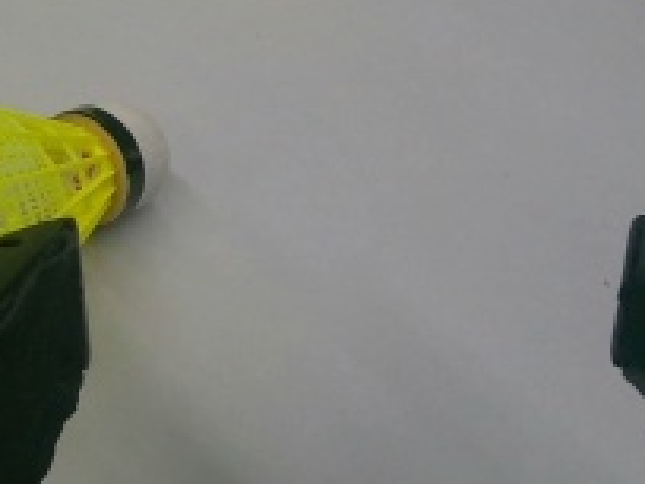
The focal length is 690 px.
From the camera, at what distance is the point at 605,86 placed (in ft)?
0.91

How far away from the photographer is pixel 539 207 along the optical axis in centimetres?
21.9

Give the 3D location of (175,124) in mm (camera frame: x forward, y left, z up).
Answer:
(194, 42, 34)

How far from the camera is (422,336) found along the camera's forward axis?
0.572ft

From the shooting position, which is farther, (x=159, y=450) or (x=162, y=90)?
(x=162, y=90)

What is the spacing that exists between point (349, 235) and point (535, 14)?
0.564ft

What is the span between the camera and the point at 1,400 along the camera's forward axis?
68 millimetres

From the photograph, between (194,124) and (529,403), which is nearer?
(529,403)

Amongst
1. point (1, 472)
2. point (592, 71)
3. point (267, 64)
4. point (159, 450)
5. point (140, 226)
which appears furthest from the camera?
point (592, 71)

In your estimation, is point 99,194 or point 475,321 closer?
point 99,194

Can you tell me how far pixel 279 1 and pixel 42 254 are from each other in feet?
0.63

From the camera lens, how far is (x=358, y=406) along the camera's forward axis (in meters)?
0.16

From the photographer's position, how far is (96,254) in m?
0.16

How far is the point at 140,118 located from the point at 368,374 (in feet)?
0.26

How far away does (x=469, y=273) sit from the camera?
0.19m

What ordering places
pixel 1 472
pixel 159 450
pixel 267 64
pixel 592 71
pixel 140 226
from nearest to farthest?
pixel 1 472 → pixel 159 450 → pixel 140 226 → pixel 267 64 → pixel 592 71

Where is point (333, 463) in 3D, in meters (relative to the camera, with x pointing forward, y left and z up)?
(0.147, -0.002, -0.047)

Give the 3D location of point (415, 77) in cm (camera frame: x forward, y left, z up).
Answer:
(24.4, -3.3, 5.9)

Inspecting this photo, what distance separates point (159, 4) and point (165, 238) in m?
0.10

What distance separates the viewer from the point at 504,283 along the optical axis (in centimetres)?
19.5

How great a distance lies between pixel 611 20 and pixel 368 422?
0.818 ft

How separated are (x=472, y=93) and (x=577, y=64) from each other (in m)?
0.06

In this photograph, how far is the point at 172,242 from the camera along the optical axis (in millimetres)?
170
